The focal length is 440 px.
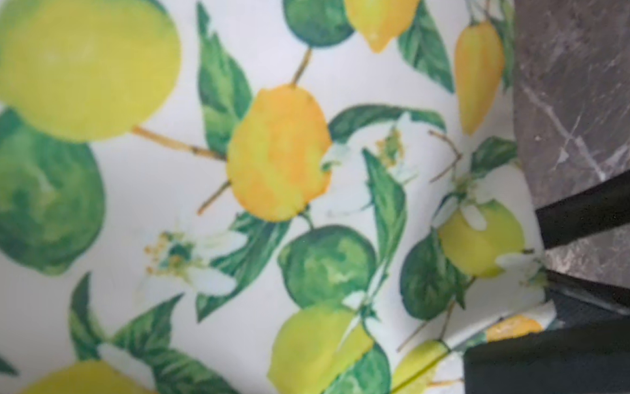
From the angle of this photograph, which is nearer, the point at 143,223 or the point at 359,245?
the point at 143,223

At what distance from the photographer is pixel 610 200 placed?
12.4 cm

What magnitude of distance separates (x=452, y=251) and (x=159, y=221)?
0.246 feet

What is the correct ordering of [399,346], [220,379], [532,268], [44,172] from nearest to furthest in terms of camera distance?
1. [44,172]
2. [220,379]
3. [399,346]
4. [532,268]

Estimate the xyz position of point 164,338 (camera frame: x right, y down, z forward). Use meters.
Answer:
(-0.027, 0.023, 0.075)

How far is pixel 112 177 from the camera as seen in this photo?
0.216ft

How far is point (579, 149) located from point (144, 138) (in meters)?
0.173

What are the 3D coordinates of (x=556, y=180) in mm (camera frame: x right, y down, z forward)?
(89, -6, 174)

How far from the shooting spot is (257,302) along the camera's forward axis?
0.084 metres

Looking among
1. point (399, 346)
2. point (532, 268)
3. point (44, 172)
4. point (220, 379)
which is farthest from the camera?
point (532, 268)

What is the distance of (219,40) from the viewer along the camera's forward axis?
7.1 cm

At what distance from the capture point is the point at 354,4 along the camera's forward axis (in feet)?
0.278

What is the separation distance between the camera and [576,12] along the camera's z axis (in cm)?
17.5

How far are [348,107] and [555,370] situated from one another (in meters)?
0.061

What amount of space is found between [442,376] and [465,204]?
0.135 feet

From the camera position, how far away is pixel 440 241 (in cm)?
11.3

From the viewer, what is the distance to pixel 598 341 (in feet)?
0.279

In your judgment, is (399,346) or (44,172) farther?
(399,346)

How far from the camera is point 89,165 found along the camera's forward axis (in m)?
0.063

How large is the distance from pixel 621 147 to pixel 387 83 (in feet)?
0.528

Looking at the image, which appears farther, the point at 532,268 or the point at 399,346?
the point at 532,268

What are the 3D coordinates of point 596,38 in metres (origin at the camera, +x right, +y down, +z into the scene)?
(0.110, -0.058, 0.185)

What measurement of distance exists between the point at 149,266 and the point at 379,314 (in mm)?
54
